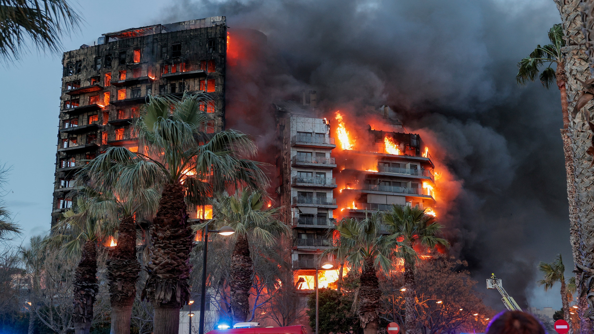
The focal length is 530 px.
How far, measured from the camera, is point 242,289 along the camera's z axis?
31.8 m

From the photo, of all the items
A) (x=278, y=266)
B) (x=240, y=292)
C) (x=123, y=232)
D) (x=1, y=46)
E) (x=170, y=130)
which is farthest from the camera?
(x=278, y=266)

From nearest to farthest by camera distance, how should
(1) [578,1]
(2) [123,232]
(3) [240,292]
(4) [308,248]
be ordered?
(1) [578,1], (2) [123,232], (3) [240,292], (4) [308,248]

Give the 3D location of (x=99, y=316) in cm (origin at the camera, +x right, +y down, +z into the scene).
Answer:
(-1785, 1351, 4775)

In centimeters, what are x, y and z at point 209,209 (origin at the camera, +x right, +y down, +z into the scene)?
(-1229, 592, 7450)

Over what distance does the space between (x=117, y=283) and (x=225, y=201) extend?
12.1 m

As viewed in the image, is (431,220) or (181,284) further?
(431,220)

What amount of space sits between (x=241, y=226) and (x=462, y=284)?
28.3m

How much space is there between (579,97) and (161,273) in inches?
543

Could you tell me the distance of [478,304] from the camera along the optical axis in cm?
5197

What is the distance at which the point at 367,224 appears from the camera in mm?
31656

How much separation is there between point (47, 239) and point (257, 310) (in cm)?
2698

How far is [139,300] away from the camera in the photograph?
4559cm

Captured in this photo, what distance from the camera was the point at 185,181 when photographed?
62.1 feet

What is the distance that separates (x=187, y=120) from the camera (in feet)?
58.9

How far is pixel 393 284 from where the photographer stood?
49.6 m

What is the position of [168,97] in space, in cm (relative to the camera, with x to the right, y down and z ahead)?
(-437, -236, 1803)

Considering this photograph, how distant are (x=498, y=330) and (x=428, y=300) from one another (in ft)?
154

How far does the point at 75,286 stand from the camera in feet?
90.4

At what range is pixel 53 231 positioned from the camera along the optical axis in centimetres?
4222

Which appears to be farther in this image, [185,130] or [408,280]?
[408,280]

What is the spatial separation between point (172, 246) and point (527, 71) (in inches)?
824

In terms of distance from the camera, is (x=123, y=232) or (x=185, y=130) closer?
(x=185, y=130)
